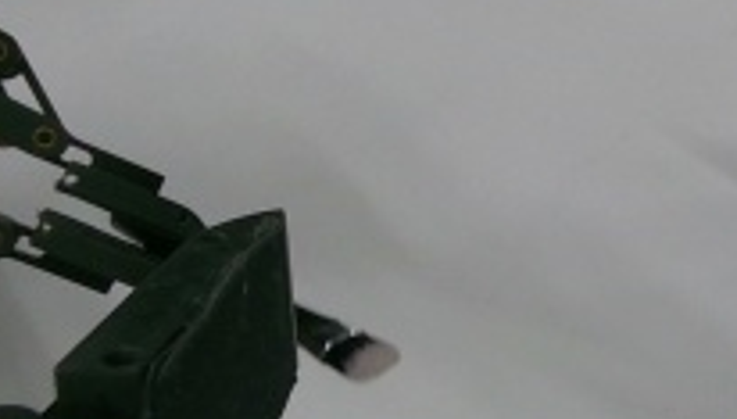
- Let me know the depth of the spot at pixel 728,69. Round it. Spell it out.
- thirty-one centimetres
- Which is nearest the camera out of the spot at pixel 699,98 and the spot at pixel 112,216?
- the spot at pixel 112,216
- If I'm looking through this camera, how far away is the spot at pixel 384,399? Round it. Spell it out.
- twenty-six centimetres
